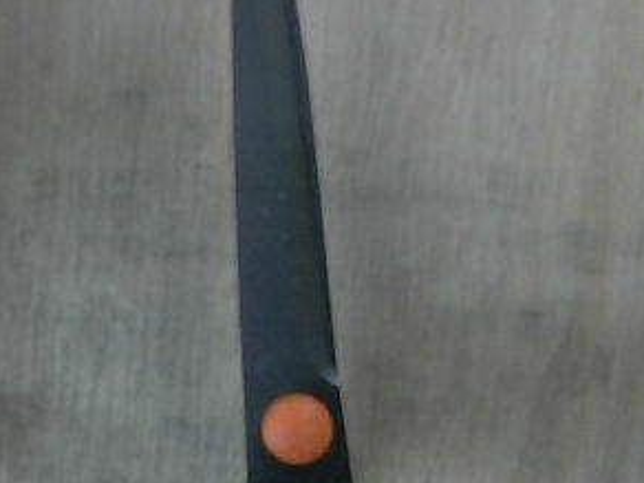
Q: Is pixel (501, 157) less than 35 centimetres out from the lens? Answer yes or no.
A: Yes
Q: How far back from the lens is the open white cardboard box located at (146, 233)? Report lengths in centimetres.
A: Not visible
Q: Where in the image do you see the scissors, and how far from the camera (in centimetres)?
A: (278, 226), 14.9 centimetres
